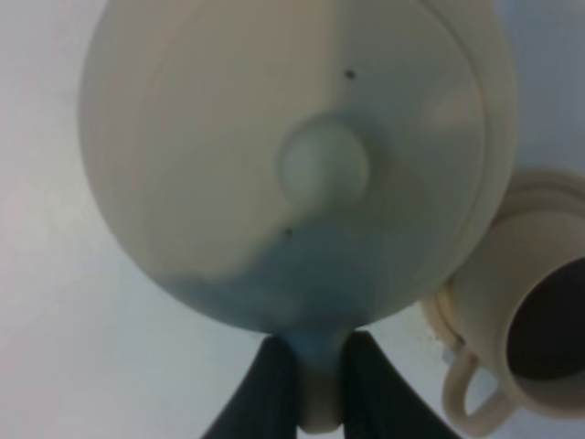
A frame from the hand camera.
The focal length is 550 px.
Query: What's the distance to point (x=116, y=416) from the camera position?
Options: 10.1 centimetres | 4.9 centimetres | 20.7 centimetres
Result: 20.7 centimetres
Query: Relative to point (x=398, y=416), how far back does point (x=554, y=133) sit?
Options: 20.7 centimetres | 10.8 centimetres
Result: 10.8 centimetres
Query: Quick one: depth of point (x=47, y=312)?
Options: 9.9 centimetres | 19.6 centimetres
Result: 19.6 centimetres
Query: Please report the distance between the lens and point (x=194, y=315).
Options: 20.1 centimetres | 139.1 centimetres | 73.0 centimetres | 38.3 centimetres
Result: 20.1 centimetres
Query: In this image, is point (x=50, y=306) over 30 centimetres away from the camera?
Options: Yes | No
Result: No
